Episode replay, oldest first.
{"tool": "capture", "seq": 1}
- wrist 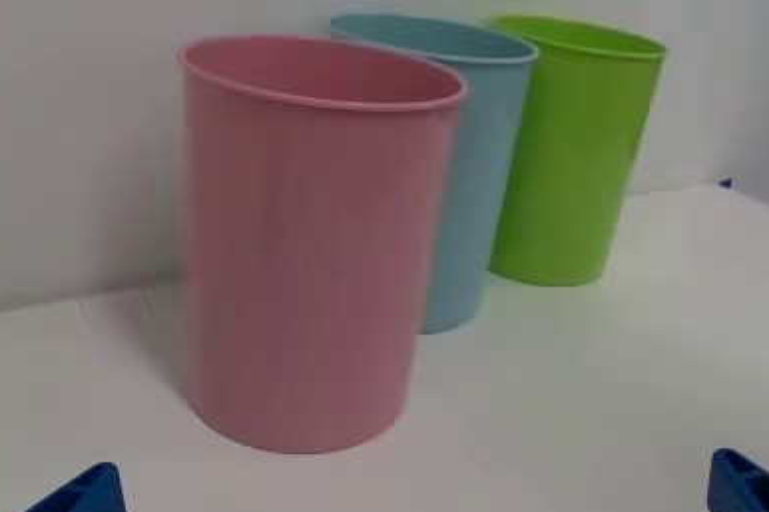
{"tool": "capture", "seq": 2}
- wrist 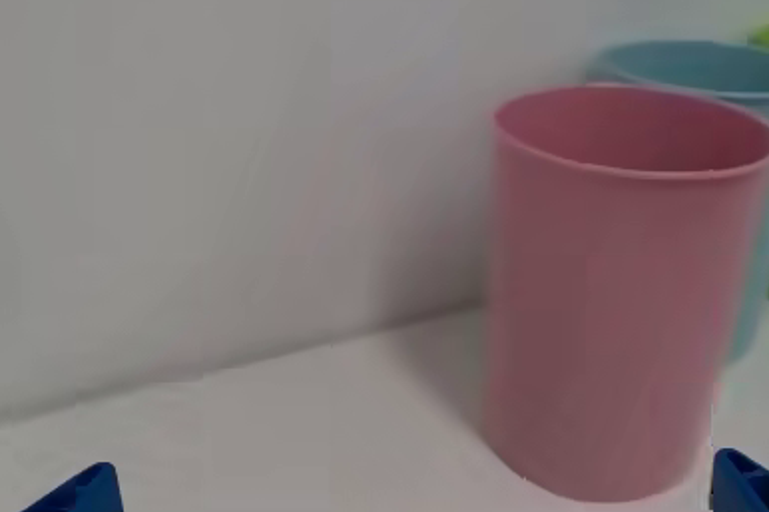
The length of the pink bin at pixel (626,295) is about two hundred sixty-eight millimetres.
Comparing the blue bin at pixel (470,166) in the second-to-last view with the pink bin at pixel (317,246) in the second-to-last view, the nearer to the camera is the pink bin.
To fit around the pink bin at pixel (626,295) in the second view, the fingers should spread one hundred forty-six millimetres.
